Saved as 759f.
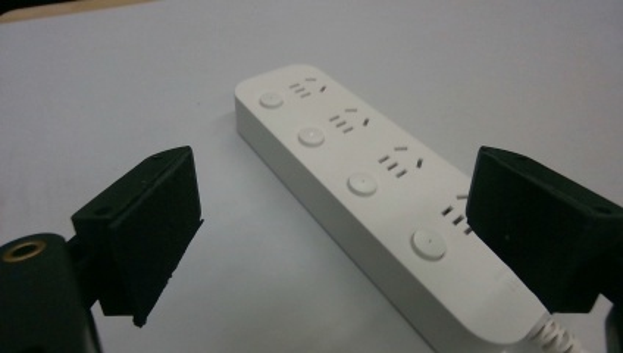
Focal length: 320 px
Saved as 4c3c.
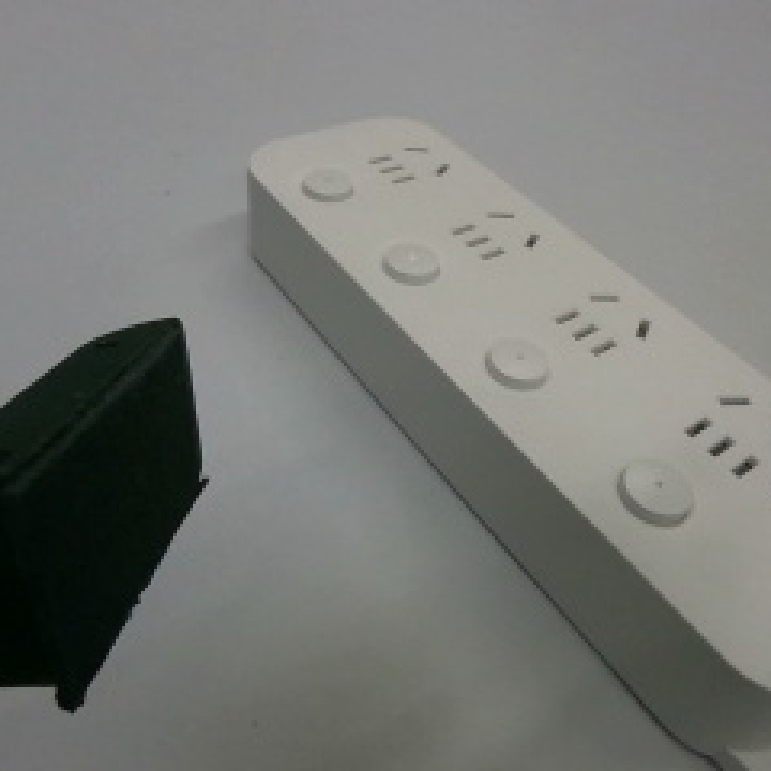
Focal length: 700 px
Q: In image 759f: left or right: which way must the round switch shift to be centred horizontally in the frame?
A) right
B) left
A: B) left
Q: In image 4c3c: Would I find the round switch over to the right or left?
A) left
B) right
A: B) right
